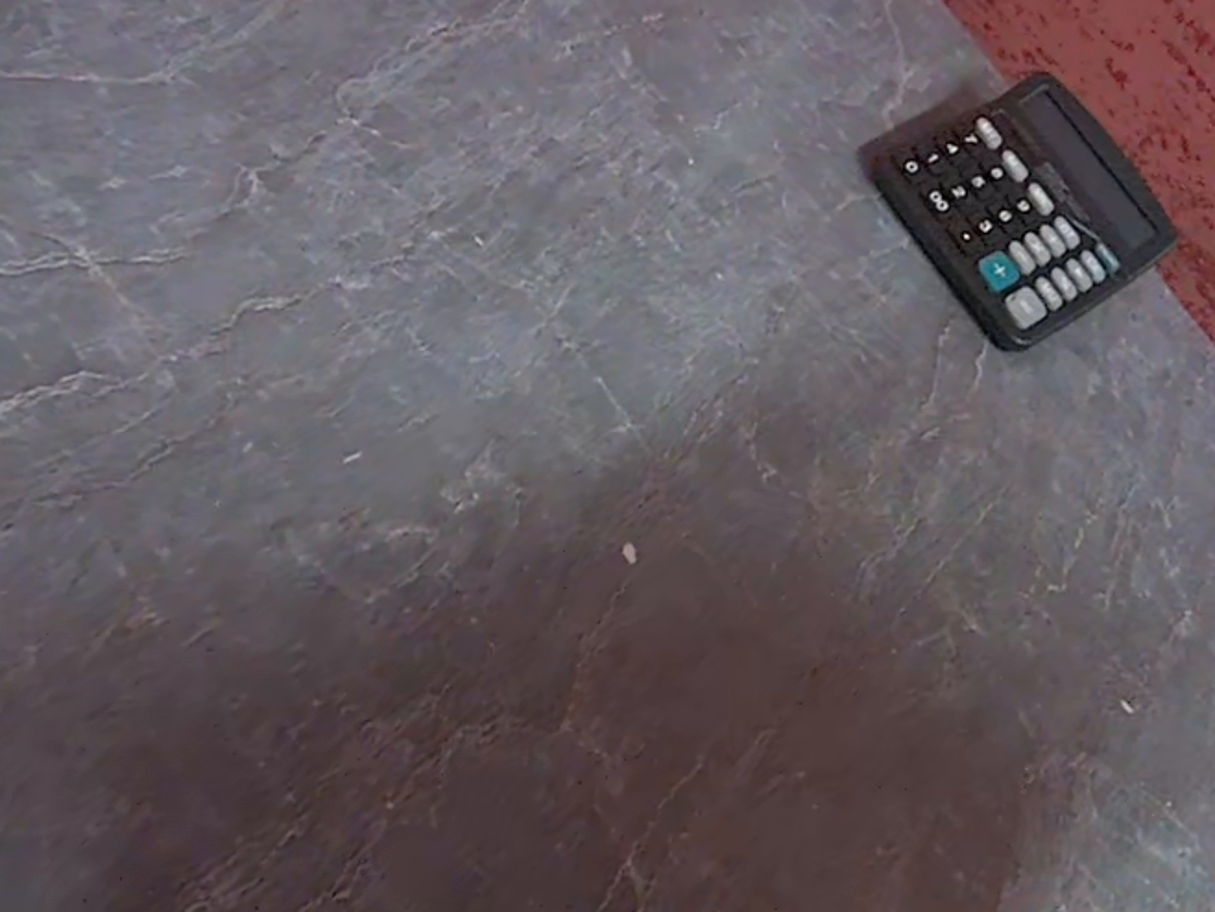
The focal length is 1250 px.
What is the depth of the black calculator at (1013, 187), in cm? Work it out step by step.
True size ~ 12.3 cm
Endpoints: (955, 108), (1098, 304)
Size in the image = sqrt((1098 - 955)**2 + (304 - 108)**2) = 243 px
Distance = focal length * true size / size in the image = 1250 * 12.3 / 243 = 63.3 cm
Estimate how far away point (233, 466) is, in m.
0.37
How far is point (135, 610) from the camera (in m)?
0.34
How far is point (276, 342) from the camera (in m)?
0.40
